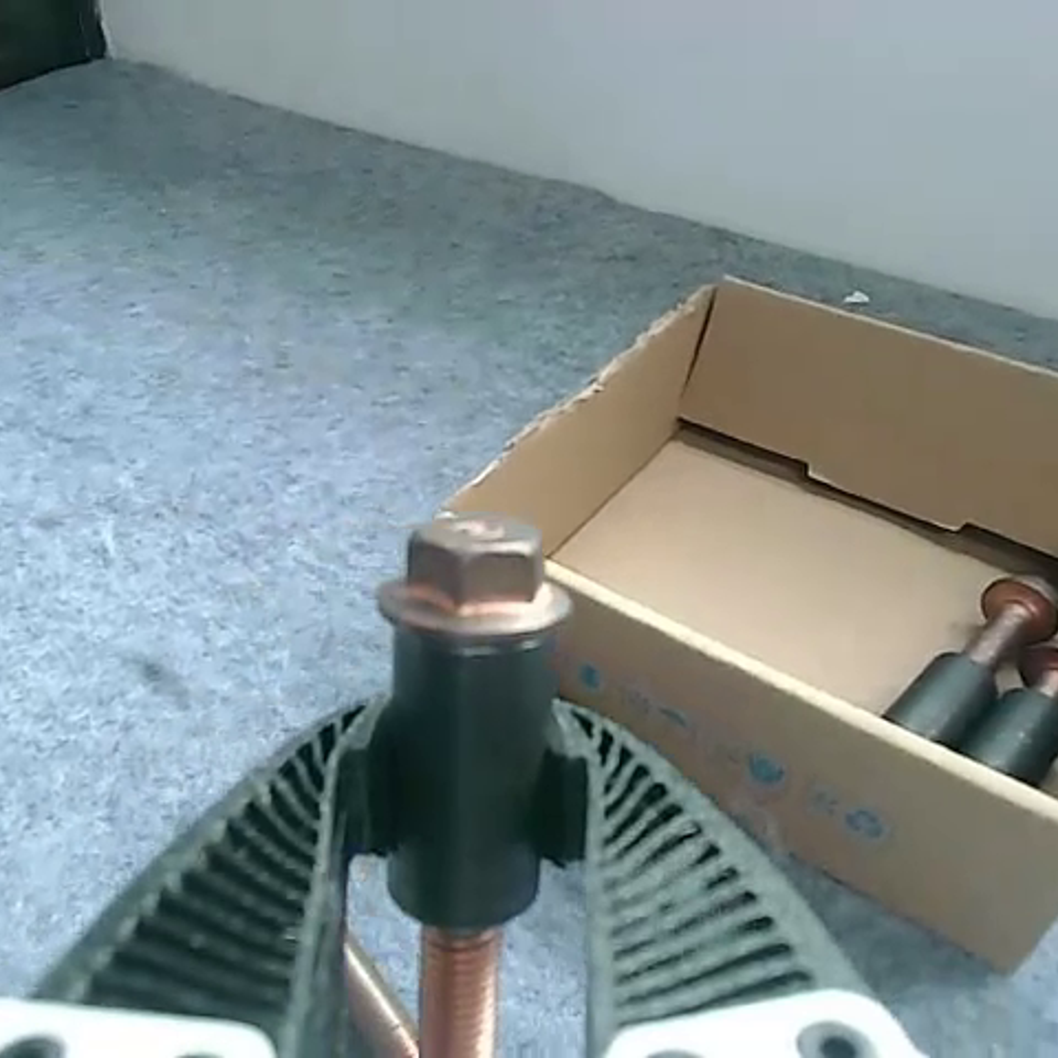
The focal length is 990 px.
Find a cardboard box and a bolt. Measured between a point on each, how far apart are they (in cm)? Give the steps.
Cardboard box: pixel (779, 505), depth: about 32.0 cm
Bolt: pixel (1019, 605), depth: about 26.5 cm
Gap across the image: about 5.7 cm
Depth gap = 32.0 - 26.5 = 5.5 cm
Distance = sqrt(gap across the image^2 + depth gap^2) = sqrt(5.7^2 + 5.5^2) = 7.9 cm
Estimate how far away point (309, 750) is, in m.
0.11
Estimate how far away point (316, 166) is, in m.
0.54
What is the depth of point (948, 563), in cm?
30.0
